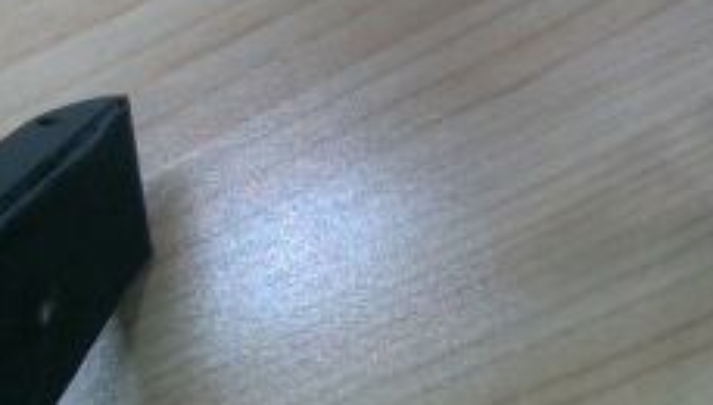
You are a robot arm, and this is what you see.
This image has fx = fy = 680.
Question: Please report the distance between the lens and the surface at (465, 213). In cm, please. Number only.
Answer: 10.3

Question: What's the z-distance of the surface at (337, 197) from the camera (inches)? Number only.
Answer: 4.2

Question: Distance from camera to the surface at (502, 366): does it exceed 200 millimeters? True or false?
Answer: false

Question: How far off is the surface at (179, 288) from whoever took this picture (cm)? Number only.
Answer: 10.3

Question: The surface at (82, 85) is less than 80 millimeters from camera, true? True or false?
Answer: false

